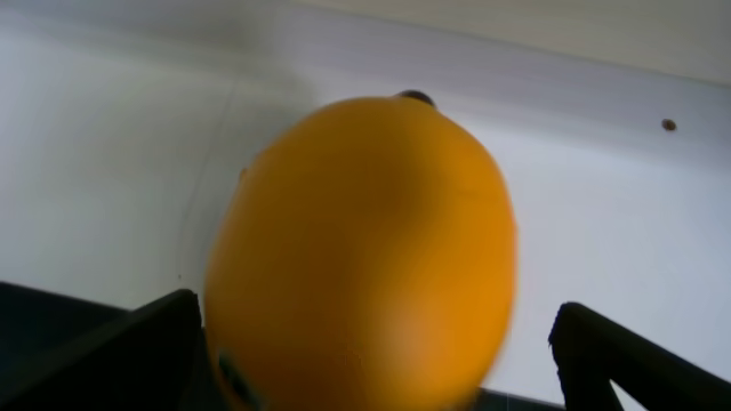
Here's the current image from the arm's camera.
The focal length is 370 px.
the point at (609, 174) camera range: 212 millimetres.
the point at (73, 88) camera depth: 219 millimetres.
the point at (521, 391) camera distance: 171 millimetres.
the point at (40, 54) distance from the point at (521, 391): 331 millimetres.
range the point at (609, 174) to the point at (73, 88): 319 millimetres.
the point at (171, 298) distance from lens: 91 millimetres.
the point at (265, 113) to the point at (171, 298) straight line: 149 millimetres.
